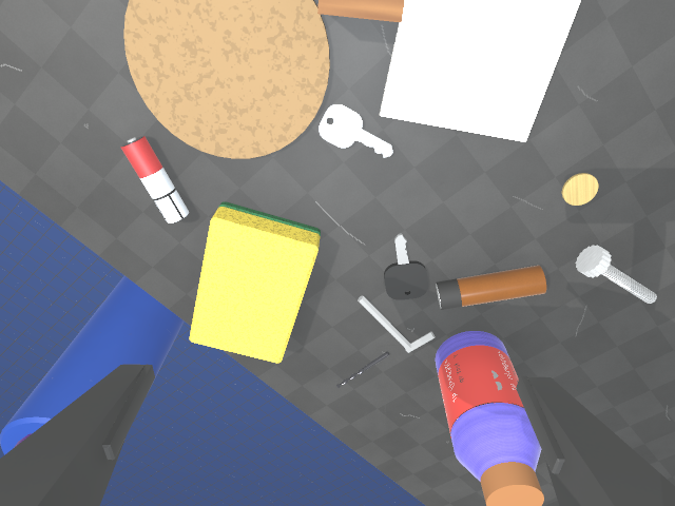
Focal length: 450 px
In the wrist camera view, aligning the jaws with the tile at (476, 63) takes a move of 68 millimetres to the right and 62 millimetres up.
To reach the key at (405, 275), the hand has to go right.
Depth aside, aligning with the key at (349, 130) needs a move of 4 millimetres to the right and 27 millimetres up.
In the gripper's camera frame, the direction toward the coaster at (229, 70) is up.
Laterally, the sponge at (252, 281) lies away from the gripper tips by 53 millimetres to the left.
